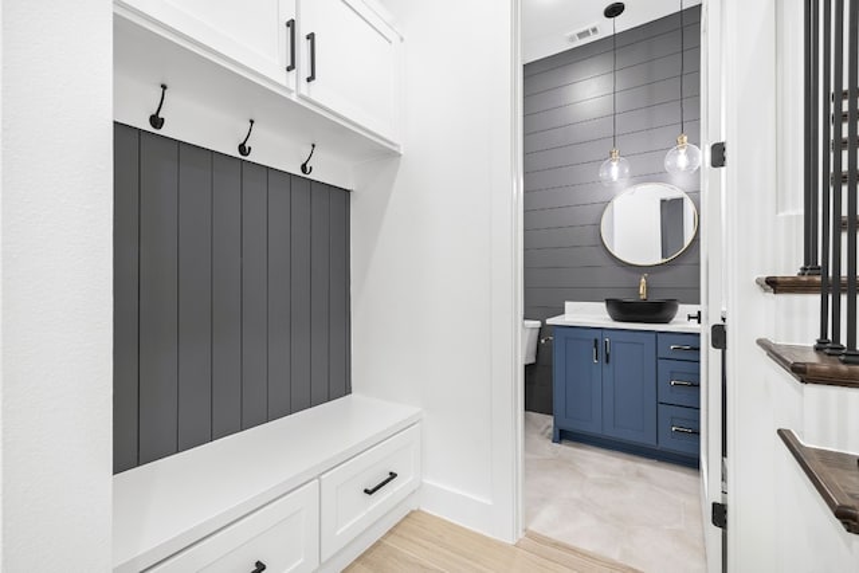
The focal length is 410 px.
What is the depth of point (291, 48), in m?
1.41
